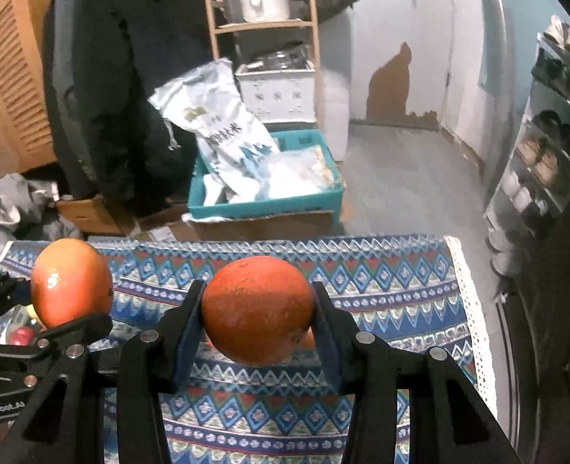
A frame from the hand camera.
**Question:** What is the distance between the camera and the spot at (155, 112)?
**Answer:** 54.3 centimeters

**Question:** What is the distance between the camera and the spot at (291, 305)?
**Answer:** 9.9 centimeters

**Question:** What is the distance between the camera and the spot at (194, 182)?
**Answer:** 59.8 centimeters

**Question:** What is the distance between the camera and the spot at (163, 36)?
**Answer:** 44.9 centimeters

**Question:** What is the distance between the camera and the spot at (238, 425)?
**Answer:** 25.7 centimeters

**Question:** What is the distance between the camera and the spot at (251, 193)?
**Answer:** 59.8 centimeters

